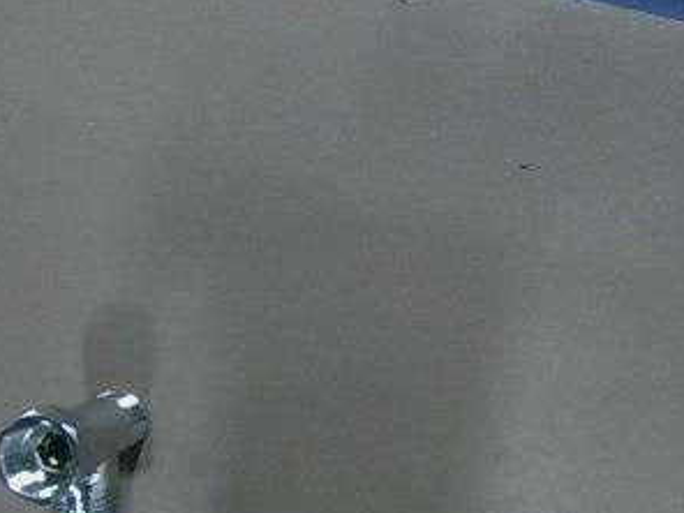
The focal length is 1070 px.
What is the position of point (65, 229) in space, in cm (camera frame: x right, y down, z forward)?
(-9.1, -0.9, 36.4)

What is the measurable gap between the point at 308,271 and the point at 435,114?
0.065 metres

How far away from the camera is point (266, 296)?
352 millimetres

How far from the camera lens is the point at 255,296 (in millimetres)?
352

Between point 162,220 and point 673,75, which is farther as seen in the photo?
point 162,220

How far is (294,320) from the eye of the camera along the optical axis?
0.350 m

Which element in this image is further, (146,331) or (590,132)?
(146,331)

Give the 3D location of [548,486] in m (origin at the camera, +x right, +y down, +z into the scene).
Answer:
(0.066, 0.073, 0.335)

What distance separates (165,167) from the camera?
14.06 inches

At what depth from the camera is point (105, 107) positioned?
36.1 cm

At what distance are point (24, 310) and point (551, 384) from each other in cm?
17.7

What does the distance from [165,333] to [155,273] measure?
0.066ft

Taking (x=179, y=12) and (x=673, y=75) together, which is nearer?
(x=673, y=75)

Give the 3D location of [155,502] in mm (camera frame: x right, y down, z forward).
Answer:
(-62, 82, 361)

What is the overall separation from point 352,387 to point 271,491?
1.74 inches

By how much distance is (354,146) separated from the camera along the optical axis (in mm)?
345

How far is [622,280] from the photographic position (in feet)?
1.079

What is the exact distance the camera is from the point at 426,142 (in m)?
0.340

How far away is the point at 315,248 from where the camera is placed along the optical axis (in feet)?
1.142

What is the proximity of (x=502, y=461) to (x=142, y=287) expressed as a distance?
13.1cm

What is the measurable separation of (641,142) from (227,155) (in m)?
0.132
